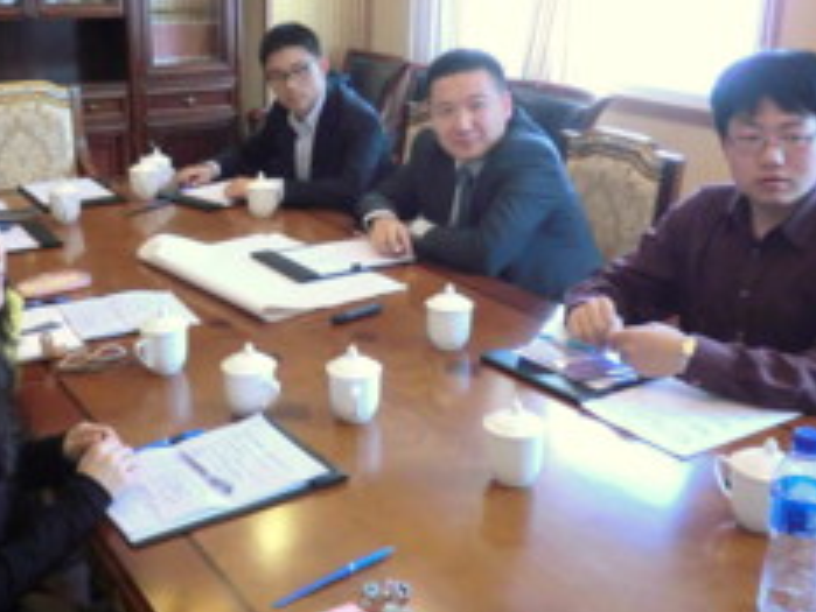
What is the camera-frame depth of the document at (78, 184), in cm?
325.5
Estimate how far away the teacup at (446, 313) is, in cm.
193.4
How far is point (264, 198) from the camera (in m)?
2.93
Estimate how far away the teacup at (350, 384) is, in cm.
170.5
